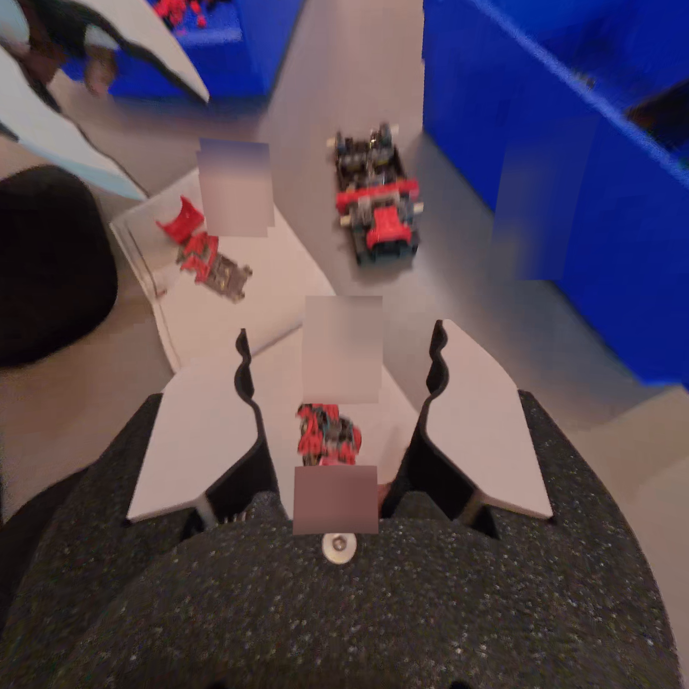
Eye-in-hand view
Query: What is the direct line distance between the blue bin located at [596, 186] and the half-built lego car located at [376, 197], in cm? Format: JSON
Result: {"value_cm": 12.6}
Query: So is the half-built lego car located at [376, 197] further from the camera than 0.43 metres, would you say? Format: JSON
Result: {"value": false}
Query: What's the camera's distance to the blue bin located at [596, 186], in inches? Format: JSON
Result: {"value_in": 5.6}
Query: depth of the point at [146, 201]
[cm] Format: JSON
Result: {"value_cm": 26.8}
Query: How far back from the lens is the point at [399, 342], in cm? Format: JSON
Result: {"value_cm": 21.2}
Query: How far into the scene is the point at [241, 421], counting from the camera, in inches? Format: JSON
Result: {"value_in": 3.0}
